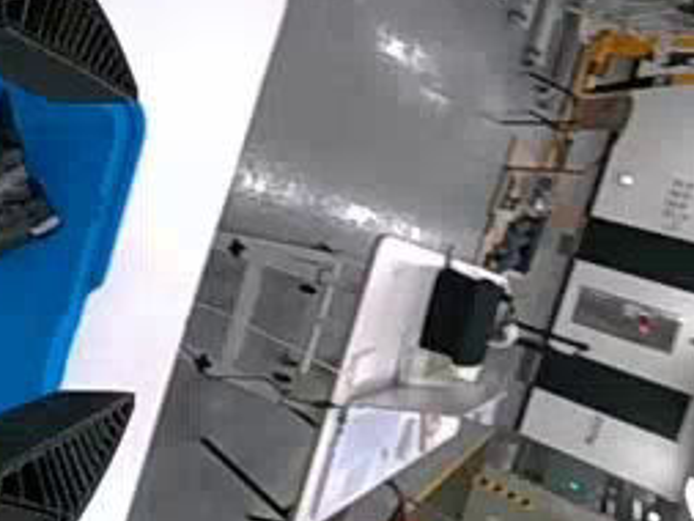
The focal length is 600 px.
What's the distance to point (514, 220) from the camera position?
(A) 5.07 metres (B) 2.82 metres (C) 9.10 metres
(A)
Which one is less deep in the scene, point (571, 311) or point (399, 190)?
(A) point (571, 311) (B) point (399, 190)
(B)
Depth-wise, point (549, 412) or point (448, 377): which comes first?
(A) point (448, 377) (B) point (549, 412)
(A)
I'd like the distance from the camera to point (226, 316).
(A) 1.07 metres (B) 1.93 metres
(B)
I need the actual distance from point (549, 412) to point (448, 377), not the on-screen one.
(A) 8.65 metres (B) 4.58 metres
(A)
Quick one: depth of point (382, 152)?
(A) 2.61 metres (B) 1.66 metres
(A)
